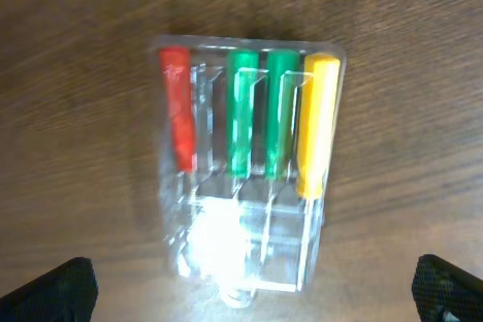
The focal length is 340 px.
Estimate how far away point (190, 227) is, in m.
0.17
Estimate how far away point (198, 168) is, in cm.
15.1
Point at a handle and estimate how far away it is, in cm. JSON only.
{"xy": [321, 63], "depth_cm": 11.2}
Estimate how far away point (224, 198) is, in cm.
15.8
